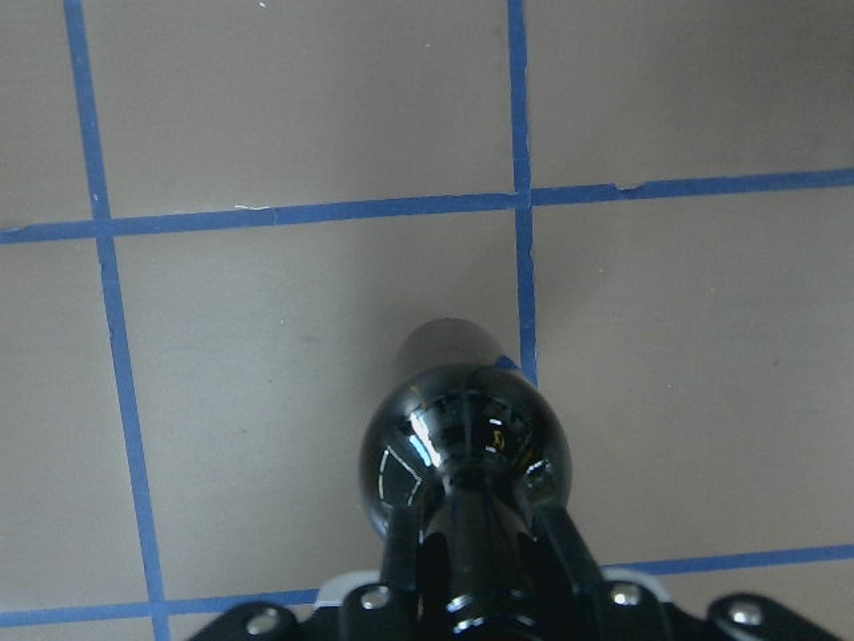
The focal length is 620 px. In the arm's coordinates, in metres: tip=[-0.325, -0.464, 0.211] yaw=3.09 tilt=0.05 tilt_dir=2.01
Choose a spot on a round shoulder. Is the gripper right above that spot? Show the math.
Round shoulder: pixel (461, 442)
Where the gripper would land: (442, 364)
Error right in the image ≈ -0.003 m
Error up in the image ≈ 0.016 m, after correcting for the viewing angle (in raw pixels, the point is below the landing spot)
Image right, in the arm's axes = (cos(yaw), sin(yaw)) = (cos(3.09), sin(3.09)) = (-0.999, 0.052)
Image up, in the arm's axes = (-sin(yaw), cos(yaw)) = (-0.052, -0.999)
Move = error right · image right + error up · image up = -0.003 · (-0.999, 0.052) + 0.016 · (-0.052, -0.999) = (0.002, -0.016) m
Goal = tip + move = (-0.325, -0.464) + (0.002, -0.016) = (-0.323, -0.480) m
Length of the move = √(0.002² + (-0.016)²) = 0.016 m
Lined up (within 0.02 m)? 0.016 < 0.02, so yes
